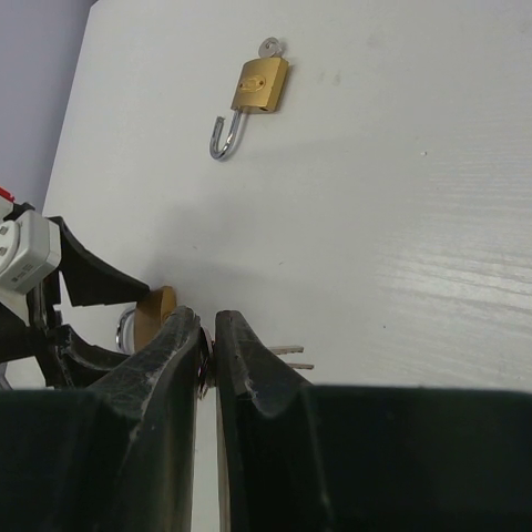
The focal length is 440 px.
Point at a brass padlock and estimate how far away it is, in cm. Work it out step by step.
Pixel: (258, 89)
Endpoints: (223, 159), (281, 45)
Size in the image = sqrt((281 - 223)^2 + (159 - 45)^2) = 128 px
Real size: about 10.2 cm
Depth = focal length * real size / size in the image = 440 * 10.2 / 128 = 35.1 cm
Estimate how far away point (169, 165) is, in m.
0.460
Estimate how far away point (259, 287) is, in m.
0.318
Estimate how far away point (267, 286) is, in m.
0.313
